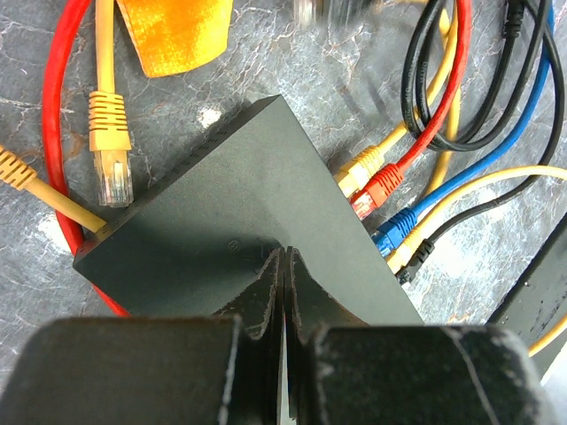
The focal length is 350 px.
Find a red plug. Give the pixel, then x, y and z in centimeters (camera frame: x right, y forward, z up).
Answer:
[382, 182], at (4.8, 17.7, 1.6)

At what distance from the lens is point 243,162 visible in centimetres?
13.8

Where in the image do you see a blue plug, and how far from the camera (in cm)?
(397,230), 19.4 cm

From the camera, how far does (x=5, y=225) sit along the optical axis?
132 millimetres

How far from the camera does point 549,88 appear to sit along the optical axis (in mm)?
268

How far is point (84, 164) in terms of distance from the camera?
0.140m

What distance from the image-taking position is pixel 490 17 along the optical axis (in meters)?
0.225

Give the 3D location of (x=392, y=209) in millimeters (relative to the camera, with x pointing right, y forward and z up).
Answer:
(65, 218, 3)

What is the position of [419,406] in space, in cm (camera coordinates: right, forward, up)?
(1.1, 2.9, -1.6)

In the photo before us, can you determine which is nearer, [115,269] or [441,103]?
[115,269]

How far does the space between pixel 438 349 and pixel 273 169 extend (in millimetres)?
118

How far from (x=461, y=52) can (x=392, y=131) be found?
0.163 feet

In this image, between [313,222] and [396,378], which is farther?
[313,222]

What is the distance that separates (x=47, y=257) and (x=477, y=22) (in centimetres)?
27.4

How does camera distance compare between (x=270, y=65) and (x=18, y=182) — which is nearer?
(x=18, y=182)

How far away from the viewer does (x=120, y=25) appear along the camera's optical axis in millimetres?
136

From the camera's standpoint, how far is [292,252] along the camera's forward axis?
142mm

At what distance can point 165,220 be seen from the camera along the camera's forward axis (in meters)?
0.130

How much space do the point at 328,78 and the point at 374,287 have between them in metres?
0.113

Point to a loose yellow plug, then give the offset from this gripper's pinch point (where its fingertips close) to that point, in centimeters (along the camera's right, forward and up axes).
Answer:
(112, 168), offset (-6.7, -1.5, 3.6)
